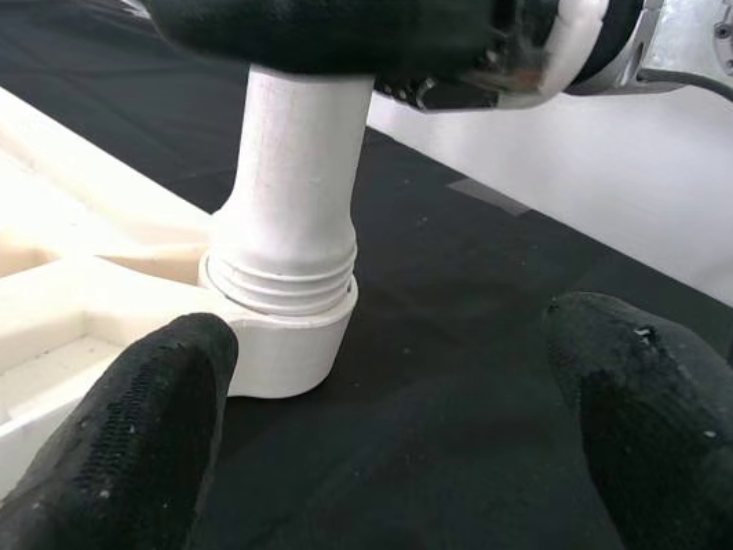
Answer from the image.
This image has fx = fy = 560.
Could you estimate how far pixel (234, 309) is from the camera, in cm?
about 18.0 cm
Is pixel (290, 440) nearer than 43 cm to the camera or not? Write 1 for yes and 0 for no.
1
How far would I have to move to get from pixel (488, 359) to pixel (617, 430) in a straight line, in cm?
about 18.5 cm
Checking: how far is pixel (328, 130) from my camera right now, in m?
about 0.160 m
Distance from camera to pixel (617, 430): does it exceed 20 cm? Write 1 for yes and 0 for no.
0
